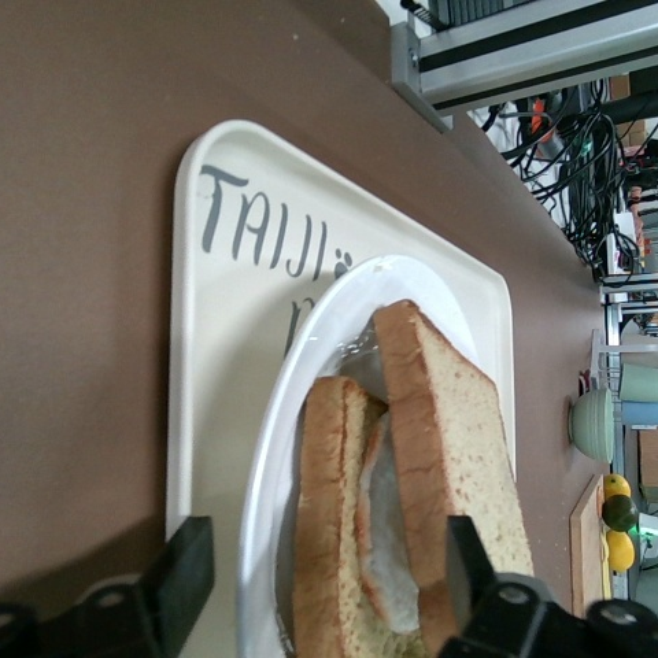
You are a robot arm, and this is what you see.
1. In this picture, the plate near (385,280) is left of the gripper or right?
right
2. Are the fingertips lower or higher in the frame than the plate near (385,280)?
lower
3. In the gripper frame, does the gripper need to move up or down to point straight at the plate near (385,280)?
up
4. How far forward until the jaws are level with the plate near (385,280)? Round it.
7 centimetres
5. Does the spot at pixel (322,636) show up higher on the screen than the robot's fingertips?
no
